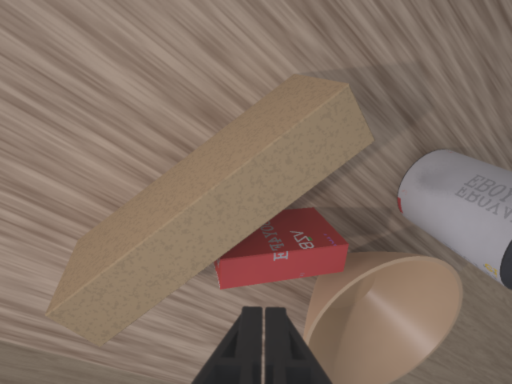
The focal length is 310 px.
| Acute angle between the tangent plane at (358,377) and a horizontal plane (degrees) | 63° |
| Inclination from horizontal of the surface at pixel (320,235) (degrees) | 90° |
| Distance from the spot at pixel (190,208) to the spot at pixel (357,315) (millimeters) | 250 mm |
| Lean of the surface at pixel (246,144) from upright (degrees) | 0° |
